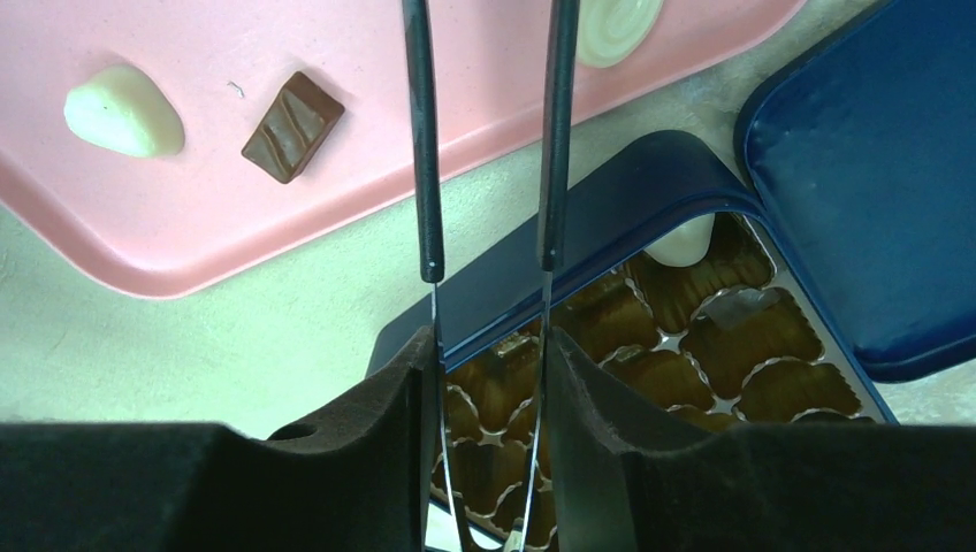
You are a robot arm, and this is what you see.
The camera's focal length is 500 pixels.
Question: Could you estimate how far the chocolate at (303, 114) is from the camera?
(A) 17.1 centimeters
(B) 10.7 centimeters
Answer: A

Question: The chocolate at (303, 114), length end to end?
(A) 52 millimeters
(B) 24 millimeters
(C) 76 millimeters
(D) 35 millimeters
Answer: D

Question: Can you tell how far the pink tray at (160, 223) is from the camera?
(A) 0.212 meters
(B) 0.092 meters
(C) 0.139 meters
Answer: A

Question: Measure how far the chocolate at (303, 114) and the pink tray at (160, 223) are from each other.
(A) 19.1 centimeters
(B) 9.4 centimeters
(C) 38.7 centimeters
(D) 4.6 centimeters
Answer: B

